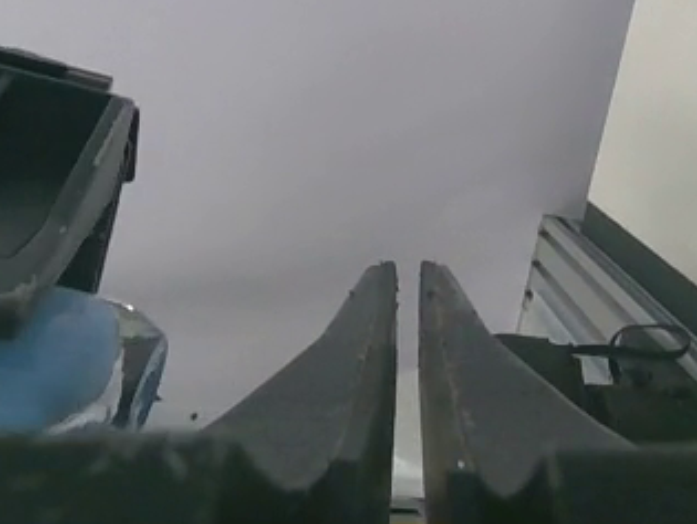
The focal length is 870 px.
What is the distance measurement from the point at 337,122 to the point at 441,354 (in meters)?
0.637

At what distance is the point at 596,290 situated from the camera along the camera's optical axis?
0.642 metres

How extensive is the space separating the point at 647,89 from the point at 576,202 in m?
0.183

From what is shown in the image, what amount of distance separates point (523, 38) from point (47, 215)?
2.088 ft

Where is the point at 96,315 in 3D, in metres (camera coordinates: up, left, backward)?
(-0.007, 0.034, -0.123)

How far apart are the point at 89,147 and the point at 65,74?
3.2cm

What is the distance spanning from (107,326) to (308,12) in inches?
23.99

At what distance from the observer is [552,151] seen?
2.474 ft

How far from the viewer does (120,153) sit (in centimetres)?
17.1

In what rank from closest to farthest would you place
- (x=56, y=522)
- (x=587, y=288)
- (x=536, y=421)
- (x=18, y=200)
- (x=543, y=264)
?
1. (x=56, y=522)
2. (x=536, y=421)
3. (x=18, y=200)
4. (x=587, y=288)
5. (x=543, y=264)

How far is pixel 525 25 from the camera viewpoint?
712mm

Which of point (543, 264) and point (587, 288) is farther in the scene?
point (543, 264)

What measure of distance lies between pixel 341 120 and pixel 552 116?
0.185 metres

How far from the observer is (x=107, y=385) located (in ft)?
0.384

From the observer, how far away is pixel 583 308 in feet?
2.172

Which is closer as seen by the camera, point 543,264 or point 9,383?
point 9,383

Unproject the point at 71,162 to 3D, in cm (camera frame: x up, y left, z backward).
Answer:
(1.9, 5.1, -16.4)

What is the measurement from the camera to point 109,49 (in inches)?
27.16

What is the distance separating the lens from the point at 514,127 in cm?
74.3

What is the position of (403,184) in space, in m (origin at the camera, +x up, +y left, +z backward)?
(0.069, -0.049, -0.753)

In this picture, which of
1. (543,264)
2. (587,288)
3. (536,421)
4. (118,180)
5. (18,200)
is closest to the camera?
(536,421)

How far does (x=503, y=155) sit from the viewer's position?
751 millimetres

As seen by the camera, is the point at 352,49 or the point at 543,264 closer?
the point at 352,49
